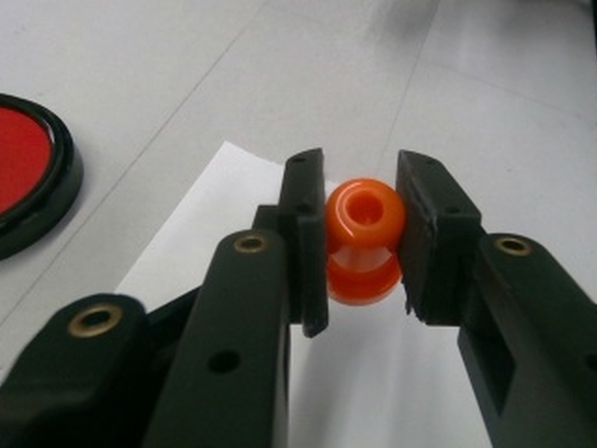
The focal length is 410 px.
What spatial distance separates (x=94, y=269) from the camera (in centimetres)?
14.0

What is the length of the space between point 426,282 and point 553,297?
25 mm

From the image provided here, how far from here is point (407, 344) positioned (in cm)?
13.5

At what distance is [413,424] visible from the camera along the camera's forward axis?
122 millimetres

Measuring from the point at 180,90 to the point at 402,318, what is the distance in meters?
0.139

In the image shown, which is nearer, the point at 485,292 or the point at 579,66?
the point at 485,292

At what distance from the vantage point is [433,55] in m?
0.223

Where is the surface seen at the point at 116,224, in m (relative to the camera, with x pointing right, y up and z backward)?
(-0.064, 0.000, -0.150)

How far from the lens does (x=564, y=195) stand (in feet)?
0.585

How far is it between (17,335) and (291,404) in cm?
8.5

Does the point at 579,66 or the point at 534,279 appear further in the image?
the point at 579,66

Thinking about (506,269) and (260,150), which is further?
(260,150)

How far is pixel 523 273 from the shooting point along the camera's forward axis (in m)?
0.064

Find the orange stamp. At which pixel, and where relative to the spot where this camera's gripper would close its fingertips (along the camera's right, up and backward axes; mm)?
(362, 236), offset (1, -7, 13)

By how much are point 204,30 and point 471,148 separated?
0.485 ft

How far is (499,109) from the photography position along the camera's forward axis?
0.205 m

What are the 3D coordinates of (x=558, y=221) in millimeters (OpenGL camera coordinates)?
(116, 1, -170)

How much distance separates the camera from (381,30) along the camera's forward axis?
0.754 feet

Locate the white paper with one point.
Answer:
[219,232]
